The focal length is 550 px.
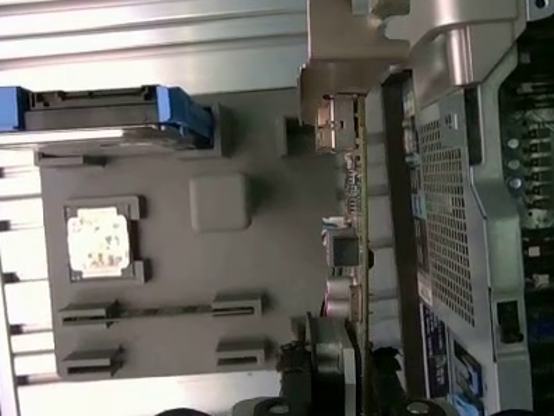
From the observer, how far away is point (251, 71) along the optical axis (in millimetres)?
412

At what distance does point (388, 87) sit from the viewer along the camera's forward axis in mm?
392

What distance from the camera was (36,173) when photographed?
0.42 metres

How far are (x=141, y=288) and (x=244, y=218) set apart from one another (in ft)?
0.57

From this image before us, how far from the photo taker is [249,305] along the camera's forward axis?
39.1 centimetres

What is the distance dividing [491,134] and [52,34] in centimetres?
32.9

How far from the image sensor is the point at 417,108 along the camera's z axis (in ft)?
1.16

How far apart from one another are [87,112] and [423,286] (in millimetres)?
247

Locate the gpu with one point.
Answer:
(346, 235)

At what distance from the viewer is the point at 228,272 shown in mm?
414

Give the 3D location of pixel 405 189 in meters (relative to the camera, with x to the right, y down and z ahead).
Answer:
(0.093, -0.014, 0.394)

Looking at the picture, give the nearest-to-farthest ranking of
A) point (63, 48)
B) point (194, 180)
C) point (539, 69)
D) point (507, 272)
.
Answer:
point (507, 272) < point (194, 180) < point (539, 69) < point (63, 48)

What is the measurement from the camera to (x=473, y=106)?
0.26 metres

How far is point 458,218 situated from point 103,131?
18.2 cm

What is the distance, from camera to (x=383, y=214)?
0.41 m

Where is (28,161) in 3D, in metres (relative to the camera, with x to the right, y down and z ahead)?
(-0.186, -0.035, 0.422)

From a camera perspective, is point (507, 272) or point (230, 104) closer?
point (507, 272)
